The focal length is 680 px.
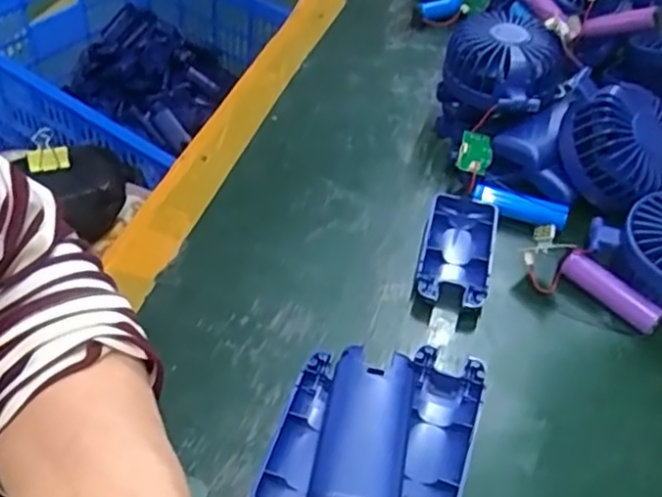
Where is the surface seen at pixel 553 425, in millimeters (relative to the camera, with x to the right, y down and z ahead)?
(124, 98, 376)

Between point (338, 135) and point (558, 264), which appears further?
point (338, 135)

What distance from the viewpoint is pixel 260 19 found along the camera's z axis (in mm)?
1367

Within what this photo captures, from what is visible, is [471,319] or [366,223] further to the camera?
[366,223]

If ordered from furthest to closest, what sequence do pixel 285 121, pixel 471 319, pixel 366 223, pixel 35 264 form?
pixel 285 121 > pixel 366 223 > pixel 471 319 > pixel 35 264

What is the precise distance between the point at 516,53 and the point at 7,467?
41.8 centimetres

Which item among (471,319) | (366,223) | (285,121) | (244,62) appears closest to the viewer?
(471,319)

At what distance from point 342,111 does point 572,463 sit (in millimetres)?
315

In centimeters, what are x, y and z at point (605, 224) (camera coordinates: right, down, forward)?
(18.5, -1.6, 45.5)

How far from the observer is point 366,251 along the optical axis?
0.45 m

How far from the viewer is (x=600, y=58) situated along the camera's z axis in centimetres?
61.7

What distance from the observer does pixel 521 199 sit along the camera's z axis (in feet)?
1.54

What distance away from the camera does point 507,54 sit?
49.9 cm

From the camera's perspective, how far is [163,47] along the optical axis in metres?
1.49

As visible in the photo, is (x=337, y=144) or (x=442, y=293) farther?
(x=337, y=144)

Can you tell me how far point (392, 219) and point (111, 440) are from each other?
0.902 feet

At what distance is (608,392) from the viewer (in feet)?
1.29

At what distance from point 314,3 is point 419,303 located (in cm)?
39.8

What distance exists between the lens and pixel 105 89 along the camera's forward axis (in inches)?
58.67

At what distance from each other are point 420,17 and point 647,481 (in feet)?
1.51

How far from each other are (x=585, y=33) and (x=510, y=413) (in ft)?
1.27

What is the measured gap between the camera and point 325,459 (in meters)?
0.33

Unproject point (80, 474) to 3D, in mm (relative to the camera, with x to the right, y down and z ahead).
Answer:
(-89, 80, 239)
